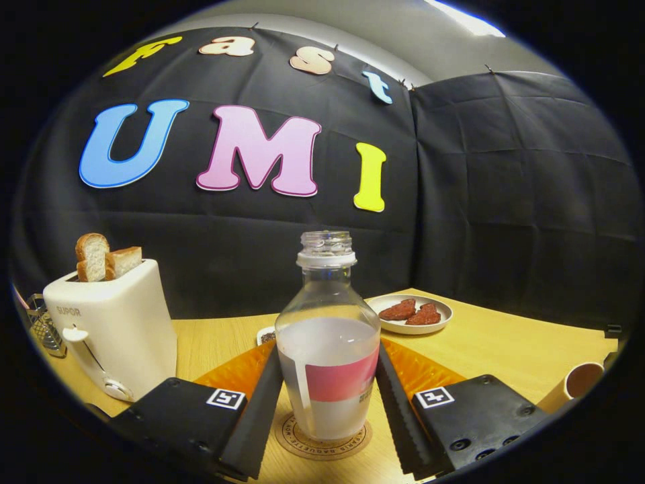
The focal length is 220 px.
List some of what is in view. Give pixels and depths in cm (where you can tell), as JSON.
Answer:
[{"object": "round cork coaster", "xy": [322, 448]}, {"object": "wooden table", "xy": [501, 349], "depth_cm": 25.8}, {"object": "white toaster", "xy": [112, 330]}, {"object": "paper cup", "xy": [576, 387]}, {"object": "plate", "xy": [415, 329], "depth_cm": 36.8}, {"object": "small dish", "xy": [265, 332], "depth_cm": 36.1}]

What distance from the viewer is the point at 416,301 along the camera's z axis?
1.730 feet

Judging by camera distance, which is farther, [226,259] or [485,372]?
[226,259]

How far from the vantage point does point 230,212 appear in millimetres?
508

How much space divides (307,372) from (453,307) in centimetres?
57.1

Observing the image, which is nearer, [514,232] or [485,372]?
[485,372]

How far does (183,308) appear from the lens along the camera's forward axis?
0.435 meters

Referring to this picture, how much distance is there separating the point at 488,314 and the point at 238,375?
0.605 meters

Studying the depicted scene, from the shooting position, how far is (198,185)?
1.496ft

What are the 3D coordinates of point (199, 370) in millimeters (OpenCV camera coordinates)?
(-184, 211, 232)

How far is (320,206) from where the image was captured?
668 mm

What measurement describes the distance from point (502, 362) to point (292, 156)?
2.480 ft

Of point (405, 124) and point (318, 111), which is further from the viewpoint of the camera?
point (405, 124)

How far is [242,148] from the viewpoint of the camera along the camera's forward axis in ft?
1.677

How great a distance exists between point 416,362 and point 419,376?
1.4 centimetres

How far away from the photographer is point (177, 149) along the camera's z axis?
1.345 ft

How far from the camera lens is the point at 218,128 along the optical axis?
18.32 inches

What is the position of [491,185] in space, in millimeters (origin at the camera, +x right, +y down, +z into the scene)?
(764, -307, 758)
